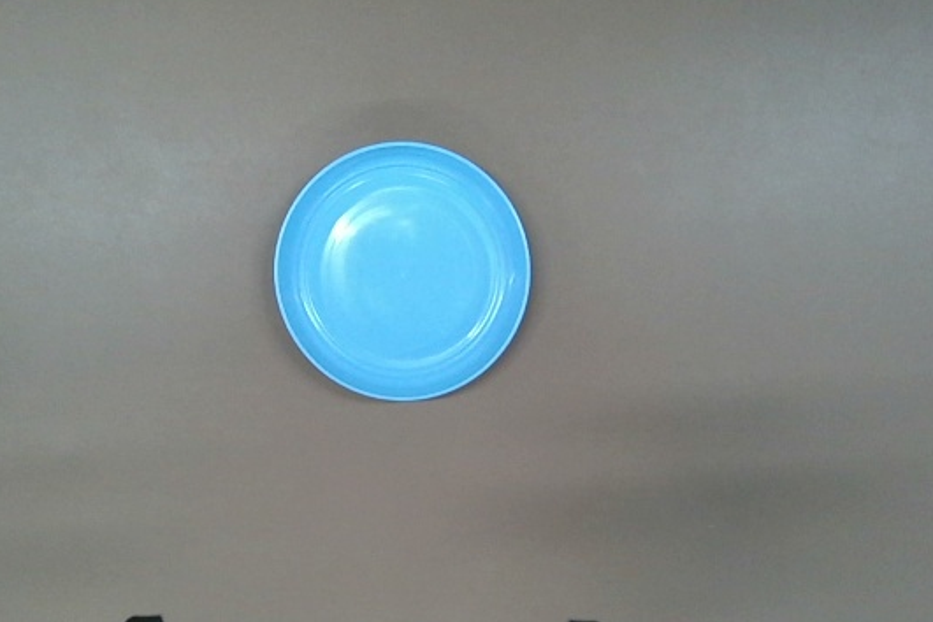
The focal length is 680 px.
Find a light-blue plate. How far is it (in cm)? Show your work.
Position in the image: (403, 257)
Opposite edges: (402, 143), (402, 399)
Apparent span = 399 - 143 = 256 px
Physical span ≈ 19.7 cm
Depth = focal length × physical span / apparent span = 680 × 19.7 / 256 = 52.3 cm
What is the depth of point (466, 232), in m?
0.530
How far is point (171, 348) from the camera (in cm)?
55.5
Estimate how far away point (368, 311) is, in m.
0.541
